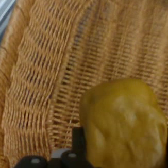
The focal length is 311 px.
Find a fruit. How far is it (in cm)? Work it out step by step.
Location: (124, 128)
Edge pixels: (85, 140), (167, 132)
Span in the image = sqrt((167 - 85)^2 + (140 - 132)^2) = 82 px
Physical span: about 4.2 cm
Distance from the camera = focal length * physical span / span in the image = 311 * 4.2 / 82 = 15.9 cm
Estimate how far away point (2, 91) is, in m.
0.283
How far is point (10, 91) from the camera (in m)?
0.293
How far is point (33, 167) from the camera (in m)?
0.125
